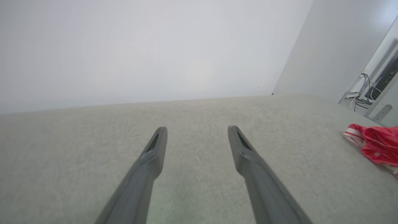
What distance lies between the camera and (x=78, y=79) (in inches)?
14.74

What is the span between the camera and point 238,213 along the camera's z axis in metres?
0.154

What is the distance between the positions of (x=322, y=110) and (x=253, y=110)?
0.230 m

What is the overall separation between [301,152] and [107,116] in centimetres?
33.1

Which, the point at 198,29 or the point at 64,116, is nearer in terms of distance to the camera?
the point at 64,116

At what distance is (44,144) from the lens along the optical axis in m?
0.198

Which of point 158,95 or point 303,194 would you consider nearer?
point 303,194

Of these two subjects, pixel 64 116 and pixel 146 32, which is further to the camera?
pixel 146 32

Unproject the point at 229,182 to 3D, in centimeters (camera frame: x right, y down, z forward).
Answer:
(3.7, 9.0, 18.2)

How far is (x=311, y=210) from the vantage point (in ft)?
0.545

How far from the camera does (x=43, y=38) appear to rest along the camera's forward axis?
0.304 m

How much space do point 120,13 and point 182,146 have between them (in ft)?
1.084

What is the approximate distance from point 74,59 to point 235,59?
1.558ft

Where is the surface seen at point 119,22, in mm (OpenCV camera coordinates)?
(-182, -195, 350)

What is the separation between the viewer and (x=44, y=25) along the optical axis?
0.294 metres

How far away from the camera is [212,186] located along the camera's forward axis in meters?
0.175

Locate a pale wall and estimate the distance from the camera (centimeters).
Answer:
[124, 46], 38.2 centimeters

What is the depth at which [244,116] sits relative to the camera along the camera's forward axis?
31.7 cm
